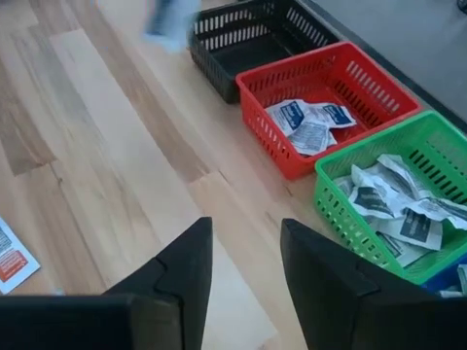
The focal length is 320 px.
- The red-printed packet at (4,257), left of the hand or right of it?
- I'm going with left.
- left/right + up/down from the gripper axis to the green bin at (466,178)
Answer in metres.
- To center the green bin at (466,178) on the tool axis, the gripper moves 0.223 metres to the right and 0.050 metres down.
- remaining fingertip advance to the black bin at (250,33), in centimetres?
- Approx. 35.7 centimetres.
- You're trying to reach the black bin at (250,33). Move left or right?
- The answer is right.
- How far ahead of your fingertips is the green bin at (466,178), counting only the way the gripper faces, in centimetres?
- 18.0 centimetres along the approach axis.
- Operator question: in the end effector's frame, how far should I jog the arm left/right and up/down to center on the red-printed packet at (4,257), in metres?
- The gripper should go 0.180 metres to the left and 0.093 metres down.
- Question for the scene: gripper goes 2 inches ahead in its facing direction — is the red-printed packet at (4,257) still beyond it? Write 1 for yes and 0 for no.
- 1
